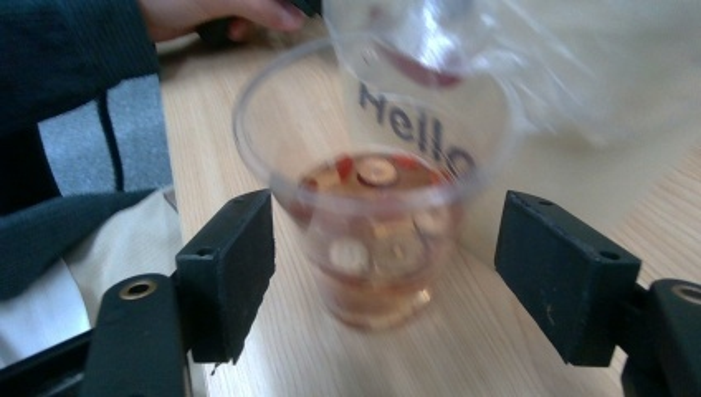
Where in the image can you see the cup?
[376, 224]

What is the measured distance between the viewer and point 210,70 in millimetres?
286

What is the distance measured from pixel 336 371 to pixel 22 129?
274 mm

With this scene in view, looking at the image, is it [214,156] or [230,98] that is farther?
[230,98]

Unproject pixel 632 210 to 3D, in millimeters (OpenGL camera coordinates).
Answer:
(140, -6, -177)

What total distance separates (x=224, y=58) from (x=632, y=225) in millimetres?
300

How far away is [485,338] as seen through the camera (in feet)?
0.467

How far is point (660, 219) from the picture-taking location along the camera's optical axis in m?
0.174

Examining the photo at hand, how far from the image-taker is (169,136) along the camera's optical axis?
9.18 inches

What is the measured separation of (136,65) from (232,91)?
0.069 meters

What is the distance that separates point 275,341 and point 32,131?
0.907ft

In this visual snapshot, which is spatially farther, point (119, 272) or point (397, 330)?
point (119, 272)

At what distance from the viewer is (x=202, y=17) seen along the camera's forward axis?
26.5 centimetres

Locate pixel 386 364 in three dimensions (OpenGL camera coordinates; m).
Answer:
(0.014, -0.064, -0.138)

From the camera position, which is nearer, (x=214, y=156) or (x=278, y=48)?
(x=214, y=156)

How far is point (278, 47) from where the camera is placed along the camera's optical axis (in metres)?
0.302

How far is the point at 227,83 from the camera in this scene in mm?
272

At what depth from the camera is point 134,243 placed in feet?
0.719
